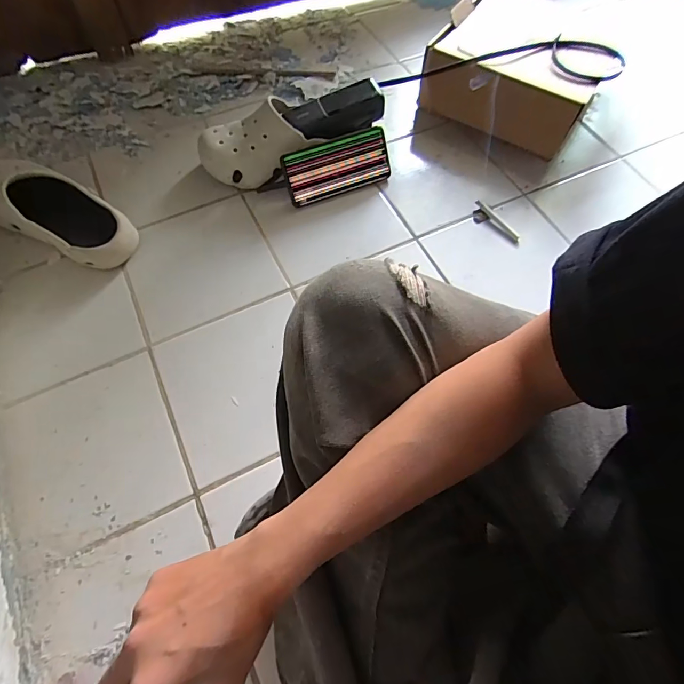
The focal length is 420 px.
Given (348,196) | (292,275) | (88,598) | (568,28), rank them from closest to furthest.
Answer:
1. (88,598)
2. (292,275)
3. (348,196)
4. (568,28)

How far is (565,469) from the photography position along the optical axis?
1.029ft

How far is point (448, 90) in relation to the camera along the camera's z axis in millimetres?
679

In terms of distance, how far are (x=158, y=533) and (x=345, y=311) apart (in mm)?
340

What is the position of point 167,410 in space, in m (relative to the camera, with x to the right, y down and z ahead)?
(-0.212, 0.083, 0.514)

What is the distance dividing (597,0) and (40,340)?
1297 millimetres

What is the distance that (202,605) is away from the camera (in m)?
0.242

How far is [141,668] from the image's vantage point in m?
0.223

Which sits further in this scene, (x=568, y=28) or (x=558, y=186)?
(x=568, y=28)

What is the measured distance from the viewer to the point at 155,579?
0.869 ft

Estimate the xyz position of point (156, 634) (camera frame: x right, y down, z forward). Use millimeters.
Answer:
(-103, 163, 235)

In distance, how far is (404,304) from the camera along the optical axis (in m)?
0.311

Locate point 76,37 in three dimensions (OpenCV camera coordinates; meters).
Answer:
(-0.572, -0.657, 0.908)

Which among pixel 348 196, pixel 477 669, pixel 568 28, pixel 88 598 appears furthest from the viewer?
pixel 568 28

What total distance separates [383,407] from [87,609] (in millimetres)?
379

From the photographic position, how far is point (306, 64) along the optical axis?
0.826 metres

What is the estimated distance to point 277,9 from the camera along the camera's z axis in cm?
90.7

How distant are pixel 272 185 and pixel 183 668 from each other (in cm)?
58.5

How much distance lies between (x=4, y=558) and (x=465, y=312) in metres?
0.516

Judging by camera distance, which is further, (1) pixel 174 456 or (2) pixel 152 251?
(2) pixel 152 251

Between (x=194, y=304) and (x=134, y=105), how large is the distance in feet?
1.478

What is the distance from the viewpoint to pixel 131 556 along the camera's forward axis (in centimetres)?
44.5

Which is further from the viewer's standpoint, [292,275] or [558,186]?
[558,186]
